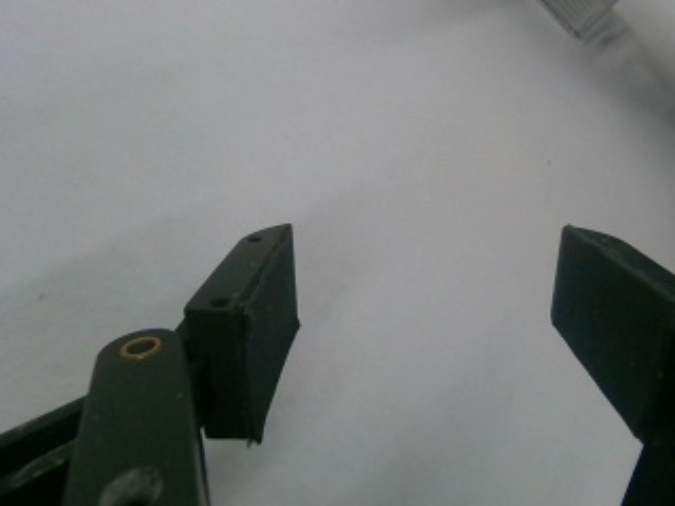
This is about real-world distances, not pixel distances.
the spot at pixel (302, 454)–the spot at pixel (530, 119) distance:
21.0 cm.
the spot at pixel (226, 201) ↔ the spot at pixel (24, 399) distance:
7.9 cm.
camera proximity the spot at pixel (530, 119) vs the spot at pixel (344, 161):
The spot at pixel (344, 161).
